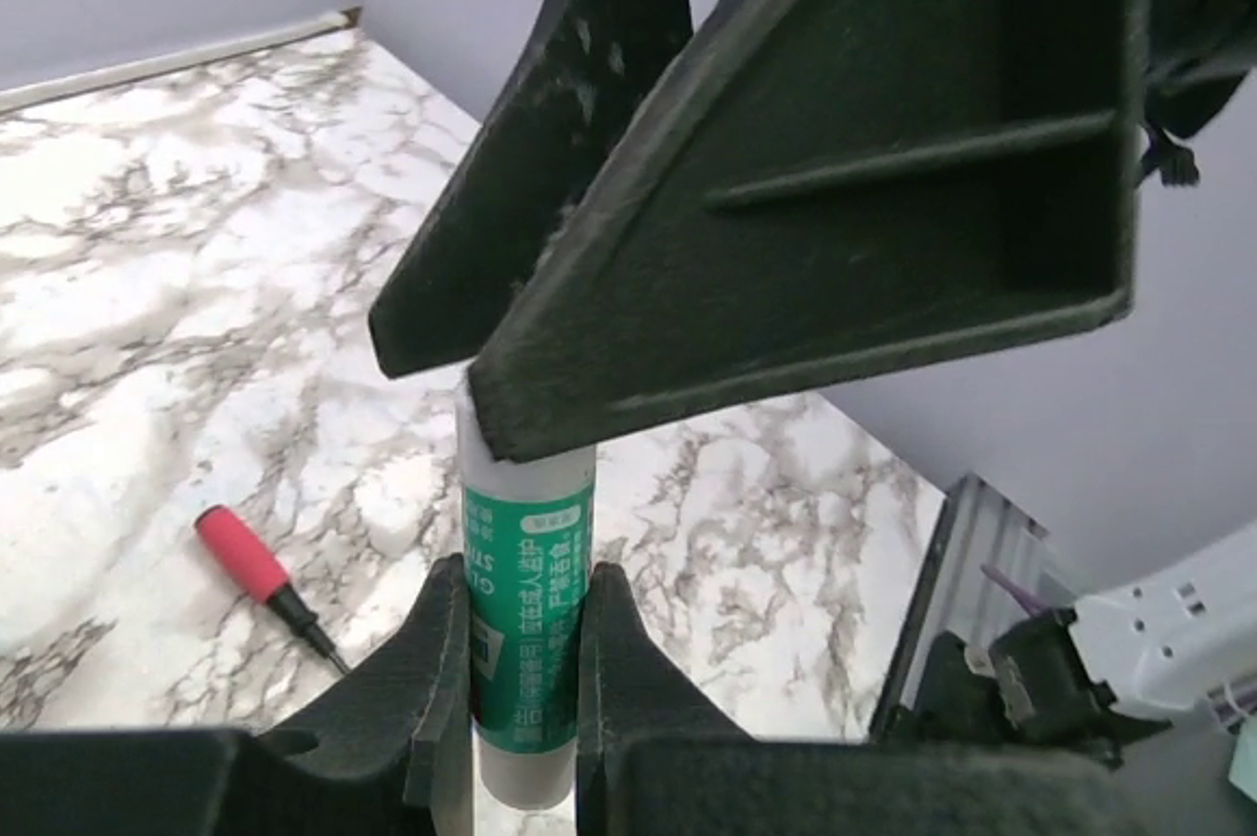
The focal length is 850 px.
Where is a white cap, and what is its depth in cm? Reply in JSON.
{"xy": [523, 780], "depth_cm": 13.5}
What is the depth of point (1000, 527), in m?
0.776
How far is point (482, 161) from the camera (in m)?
0.152
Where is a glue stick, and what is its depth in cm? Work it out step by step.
Position in the image: (529, 510)
Edges: (471, 597), (584, 597)
Apparent size = 584 - 471 = 113 px
True size ≈ 1.6 cm
Distance = focal length × true size / apparent size = 850 × 1.6 / 113 = 12.0 cm
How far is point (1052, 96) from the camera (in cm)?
10.1
